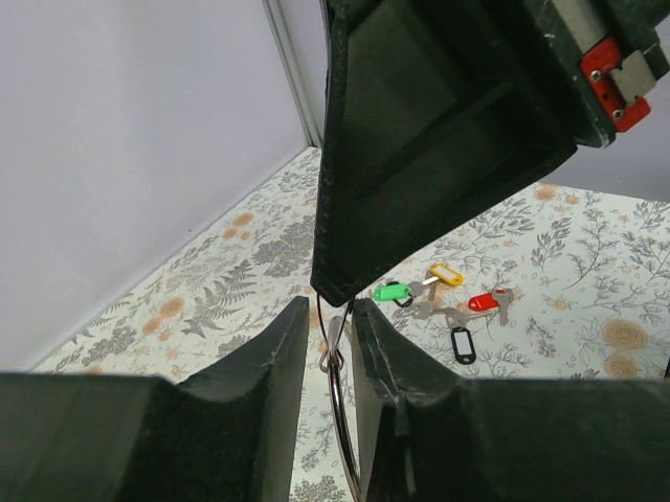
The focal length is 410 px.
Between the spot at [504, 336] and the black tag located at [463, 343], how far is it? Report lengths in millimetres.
46
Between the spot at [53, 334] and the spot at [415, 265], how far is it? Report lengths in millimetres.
581
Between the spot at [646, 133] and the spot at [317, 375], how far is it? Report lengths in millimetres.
547
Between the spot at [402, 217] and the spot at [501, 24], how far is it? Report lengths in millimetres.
52
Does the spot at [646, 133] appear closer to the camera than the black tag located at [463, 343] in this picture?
No
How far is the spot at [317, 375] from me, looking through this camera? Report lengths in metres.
0.474
